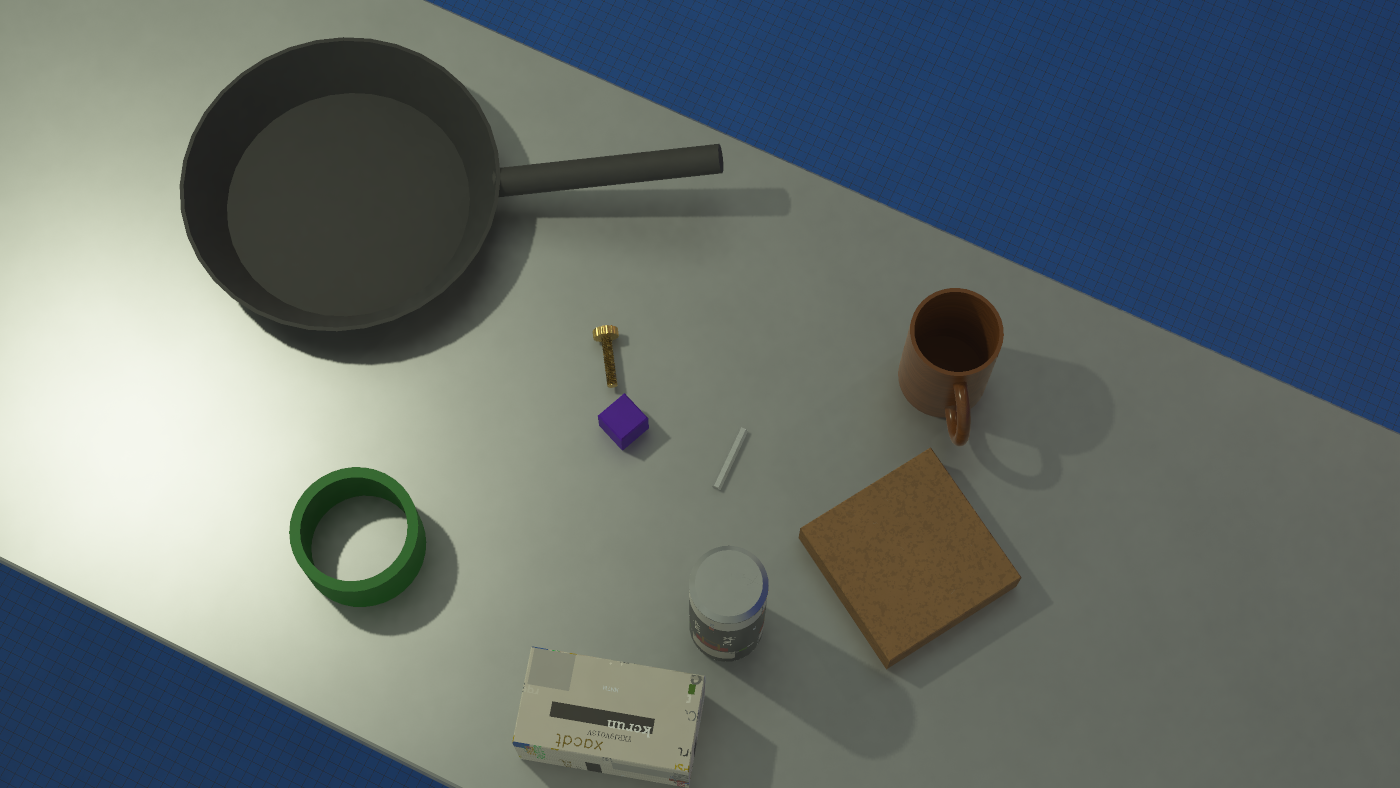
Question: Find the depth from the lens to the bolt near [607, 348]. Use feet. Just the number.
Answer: 5.3

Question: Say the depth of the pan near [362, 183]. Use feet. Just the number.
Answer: 5.5

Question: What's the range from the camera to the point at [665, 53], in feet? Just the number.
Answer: 8.7

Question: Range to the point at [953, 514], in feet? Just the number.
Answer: 5.1

